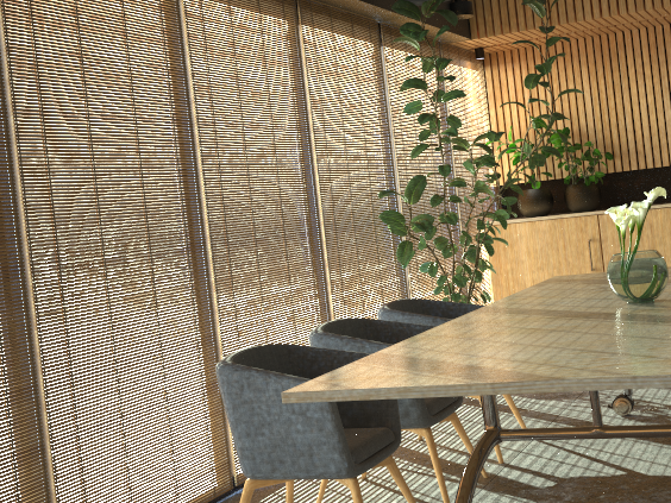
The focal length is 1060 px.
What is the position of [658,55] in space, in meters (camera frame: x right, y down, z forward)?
(3.33, -2.02, 10.60)

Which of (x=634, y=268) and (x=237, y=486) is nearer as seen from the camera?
(x=634, y=268)

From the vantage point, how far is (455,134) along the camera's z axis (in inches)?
321

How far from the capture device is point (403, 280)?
8.74 m

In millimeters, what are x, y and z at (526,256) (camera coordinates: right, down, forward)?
(1928, 49, 10552)

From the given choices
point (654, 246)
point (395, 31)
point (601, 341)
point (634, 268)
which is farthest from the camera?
point (654, 246)

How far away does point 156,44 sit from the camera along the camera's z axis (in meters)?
5.78

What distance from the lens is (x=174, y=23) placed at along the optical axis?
596 cm

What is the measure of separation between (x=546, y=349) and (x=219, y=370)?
59.4 inches

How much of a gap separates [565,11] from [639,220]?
5.23 meters

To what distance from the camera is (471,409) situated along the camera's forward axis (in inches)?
301

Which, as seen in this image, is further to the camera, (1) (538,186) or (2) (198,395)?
(1) (538,186)

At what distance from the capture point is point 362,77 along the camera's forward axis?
8.27 m

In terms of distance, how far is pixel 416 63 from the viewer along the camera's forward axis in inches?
369

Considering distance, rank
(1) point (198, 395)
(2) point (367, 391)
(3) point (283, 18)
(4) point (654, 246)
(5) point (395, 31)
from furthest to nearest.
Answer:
(4) point (654, 246), (5) point (395, 31), (3) point (283, 18), (1) point (198, 395), (2) point (367, 391)

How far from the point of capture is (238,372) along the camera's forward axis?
4.60 metres

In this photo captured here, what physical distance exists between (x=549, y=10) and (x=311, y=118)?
137 inches

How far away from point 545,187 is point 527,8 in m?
2.19

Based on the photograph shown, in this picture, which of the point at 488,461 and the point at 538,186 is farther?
the point at 538,186

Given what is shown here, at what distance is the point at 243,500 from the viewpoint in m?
4.72

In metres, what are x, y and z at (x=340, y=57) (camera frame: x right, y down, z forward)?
(0.04, -1.46, 7.91)

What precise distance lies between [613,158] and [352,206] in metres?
4.00

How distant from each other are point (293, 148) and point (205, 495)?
7.91 ft
